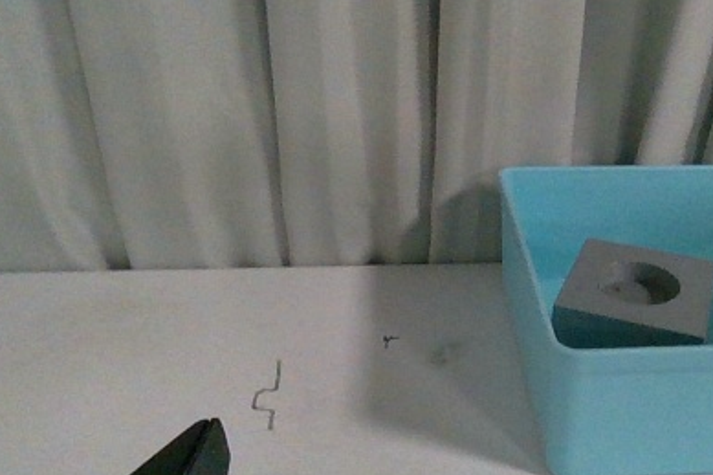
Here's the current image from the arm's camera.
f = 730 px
is the square-recess cube at (629, 298) more right than the gripper fingers
Write 1 for yes and 0 for no. 1
Question for the scene: gripper goes 60 cm ahead in its facing direction — is the square-recess cube at (629, 298) still beyond it? Write 1 for yes and 0 for no. 0
